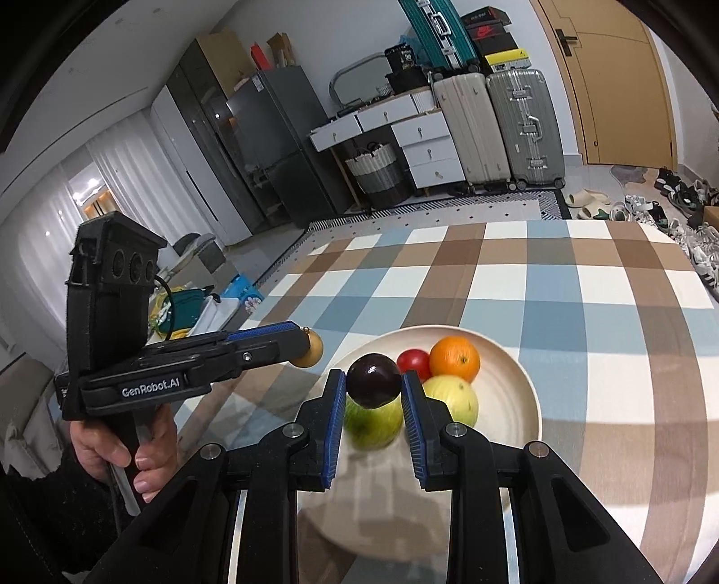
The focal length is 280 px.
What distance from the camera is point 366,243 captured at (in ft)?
1.642

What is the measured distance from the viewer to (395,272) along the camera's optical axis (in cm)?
38.9

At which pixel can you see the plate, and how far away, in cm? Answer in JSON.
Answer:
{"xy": [517, 404], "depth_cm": 17.5}

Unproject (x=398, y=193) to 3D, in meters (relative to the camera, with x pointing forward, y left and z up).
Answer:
(1.824, -0.182, 0.831)

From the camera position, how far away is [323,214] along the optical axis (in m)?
2.168

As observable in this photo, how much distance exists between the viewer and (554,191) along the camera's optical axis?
1213mm

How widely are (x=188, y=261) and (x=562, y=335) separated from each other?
150.8 centimetres

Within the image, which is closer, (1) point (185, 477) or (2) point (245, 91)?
(1) point (185, 477)

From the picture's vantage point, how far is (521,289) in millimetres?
271

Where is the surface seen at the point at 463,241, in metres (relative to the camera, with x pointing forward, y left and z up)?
(0.382, -0.133, 0.102)

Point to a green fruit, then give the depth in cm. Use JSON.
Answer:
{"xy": [373, 425], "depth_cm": 18.0}

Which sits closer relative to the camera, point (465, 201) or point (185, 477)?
point (185, 477)

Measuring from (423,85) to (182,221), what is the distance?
123.29 inches

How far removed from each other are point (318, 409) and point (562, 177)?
175.1 cm

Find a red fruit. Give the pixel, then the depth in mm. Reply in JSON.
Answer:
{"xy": [414, 362], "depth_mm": 221}

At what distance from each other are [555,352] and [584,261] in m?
0.144

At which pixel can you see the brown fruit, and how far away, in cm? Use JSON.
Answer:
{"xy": [310, 353], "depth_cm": 18.0}

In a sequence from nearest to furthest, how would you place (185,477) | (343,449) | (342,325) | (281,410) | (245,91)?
(185,477)
(343,449)
(281,410)
(342,325)
(245,91)

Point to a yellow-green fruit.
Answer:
(452, 400)

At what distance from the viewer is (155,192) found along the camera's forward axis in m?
2.365

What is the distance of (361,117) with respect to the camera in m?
1.450

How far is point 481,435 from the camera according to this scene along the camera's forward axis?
74mm

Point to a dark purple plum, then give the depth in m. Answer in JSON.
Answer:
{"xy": [374, 380], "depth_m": 0.115}
